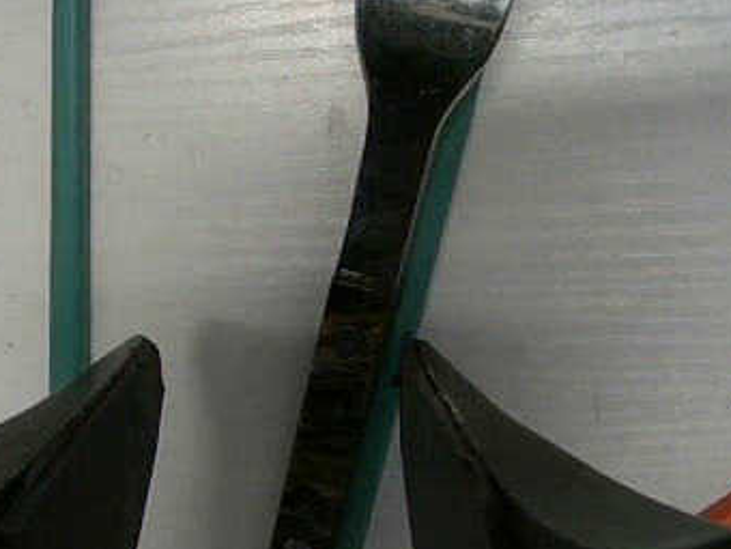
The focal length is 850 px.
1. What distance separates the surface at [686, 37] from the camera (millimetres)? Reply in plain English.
From where the picture was taken, the surface at [686, 37] is about 147 millimetres away.
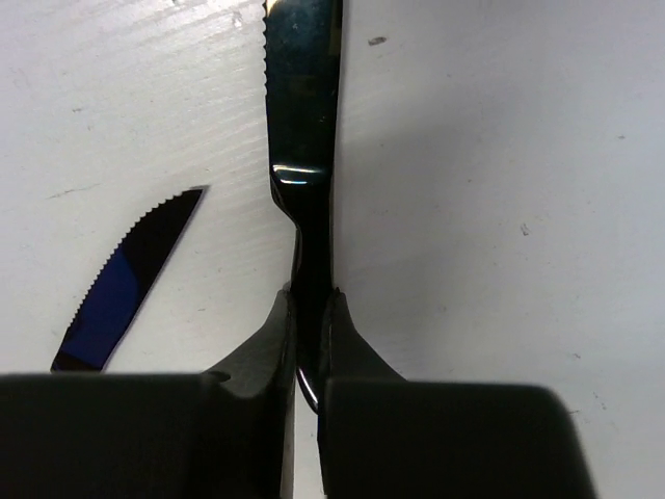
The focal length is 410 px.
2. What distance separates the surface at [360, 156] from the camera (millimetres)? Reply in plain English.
From where the picture was taken, the surface at [360, 156] is about 117 millimetres away.
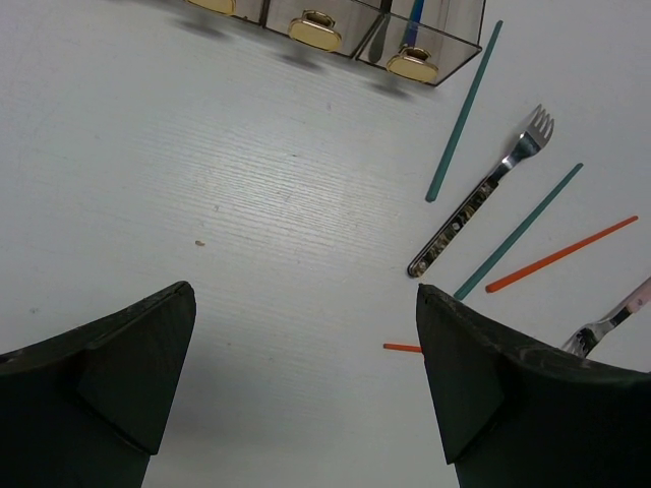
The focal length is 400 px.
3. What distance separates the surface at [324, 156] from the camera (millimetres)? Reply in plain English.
From where the picture was taken, the surface at [324, 156] is about 328 millimetres away.
